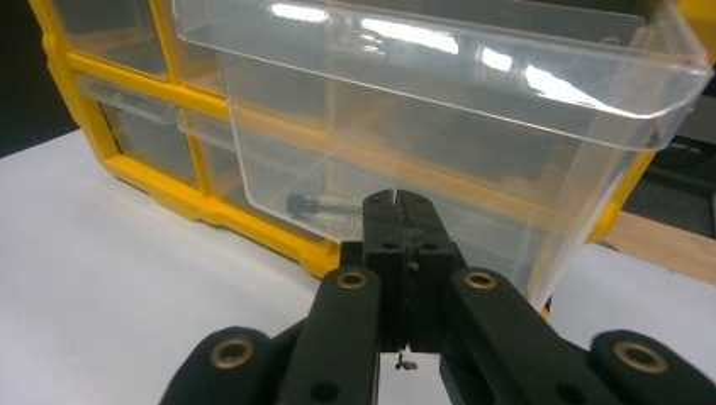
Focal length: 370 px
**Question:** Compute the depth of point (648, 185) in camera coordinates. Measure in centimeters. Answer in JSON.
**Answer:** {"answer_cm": 149.4}

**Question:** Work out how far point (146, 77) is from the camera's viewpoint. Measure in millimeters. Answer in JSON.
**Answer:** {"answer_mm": 251}

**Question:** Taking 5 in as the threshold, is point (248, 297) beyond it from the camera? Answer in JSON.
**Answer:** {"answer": true}

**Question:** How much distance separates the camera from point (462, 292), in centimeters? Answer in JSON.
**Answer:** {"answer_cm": 7.0}

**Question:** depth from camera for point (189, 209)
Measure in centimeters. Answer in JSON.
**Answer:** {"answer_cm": 30.6}

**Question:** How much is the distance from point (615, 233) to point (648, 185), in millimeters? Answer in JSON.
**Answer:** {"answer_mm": 1479}

